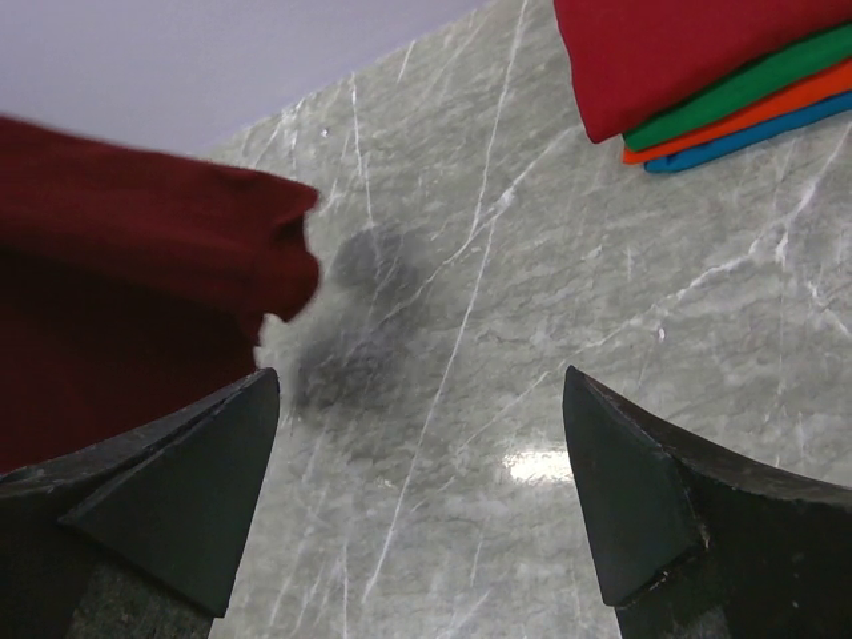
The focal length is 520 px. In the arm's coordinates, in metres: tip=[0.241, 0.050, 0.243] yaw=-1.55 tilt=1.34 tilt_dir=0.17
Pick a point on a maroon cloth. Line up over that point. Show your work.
Maroon cloth: at (646, 53)
Spot straight below the gripper: (624, 476)
Gap right in the image: about 0.070 m
Gap up in the image: about 0.252 m
Image right, in the arm's axes = (cos(yaw), sin(yaw)) = (cos(-1.55), sin(-1.55)) = (0.021, -1.000)
Image up, in the arm's axes = (-sin(yaw), cos(yaw)) = (1.000, 0.021)
Move = gap right * image right + gap up * image up = 0.070 * (0.021, -1.000) + 0.252 * (1.000, 0.021) = (0.253, -0.065) m
Target = tip + move = (0.241, 0.050) + (0.253, -0.065) = (0.494, -0.015) m
Length of the move = sqrt(0.253^2 + (-0.065)^2) = 0.261 m
Lined up to begin with (within 0.02 m)? 0.261 >= 0.02, so no
